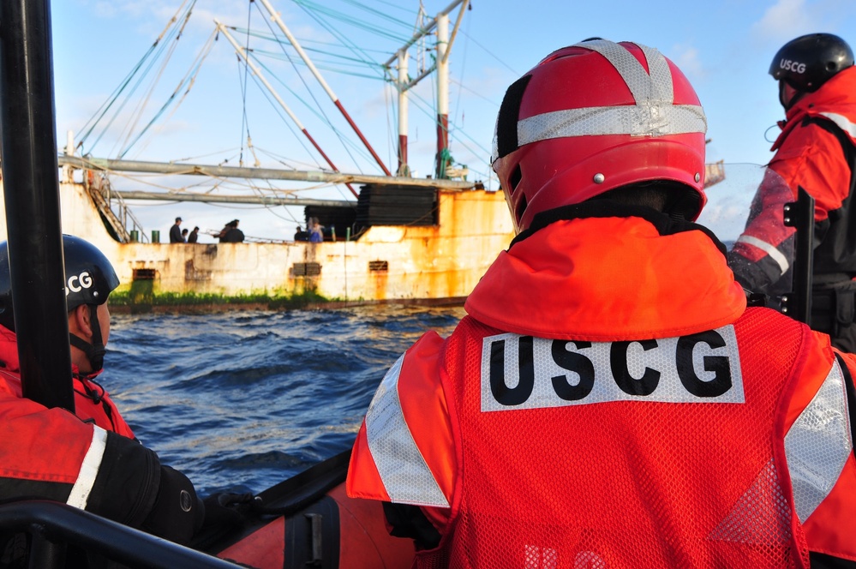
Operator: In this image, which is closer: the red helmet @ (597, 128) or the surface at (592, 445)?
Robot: The surface at (592, 445)
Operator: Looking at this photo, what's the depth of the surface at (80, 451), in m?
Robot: 1.095 meters
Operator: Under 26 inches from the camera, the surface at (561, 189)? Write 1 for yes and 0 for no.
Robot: 0
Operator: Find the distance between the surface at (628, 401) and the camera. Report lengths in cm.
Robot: 93.1 centimeters
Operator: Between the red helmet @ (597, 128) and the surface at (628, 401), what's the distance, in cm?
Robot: 33.2 centimeters
